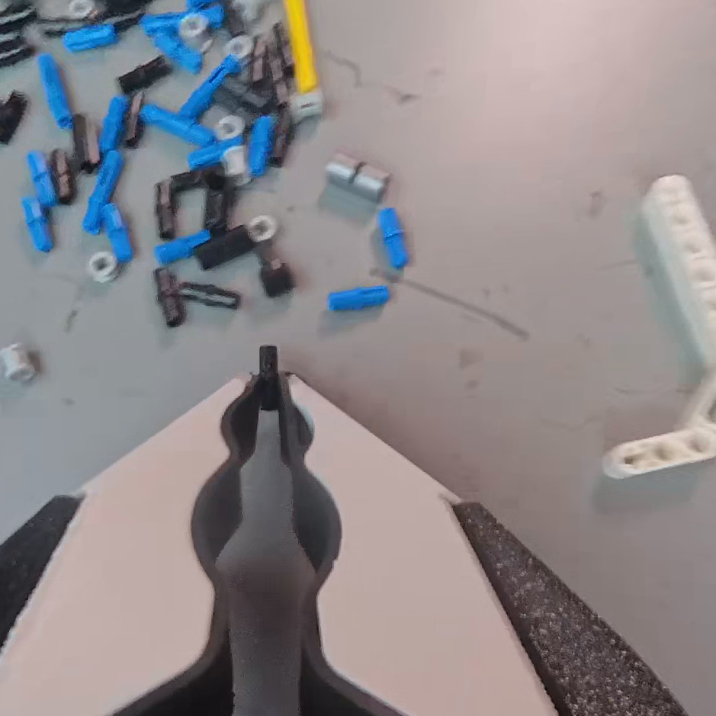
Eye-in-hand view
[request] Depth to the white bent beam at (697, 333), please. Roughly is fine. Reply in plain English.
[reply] Looks like 17 cm.
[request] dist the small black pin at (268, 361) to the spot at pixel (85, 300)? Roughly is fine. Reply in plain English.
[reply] It's about 6 cm.
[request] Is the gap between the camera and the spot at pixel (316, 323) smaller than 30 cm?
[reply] Yep.
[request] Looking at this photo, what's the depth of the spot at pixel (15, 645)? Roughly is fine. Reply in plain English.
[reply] Roughly 6 cm.
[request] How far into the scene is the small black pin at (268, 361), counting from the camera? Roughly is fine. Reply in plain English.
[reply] The small black pin at (268, 361) sits about 15 cm away.
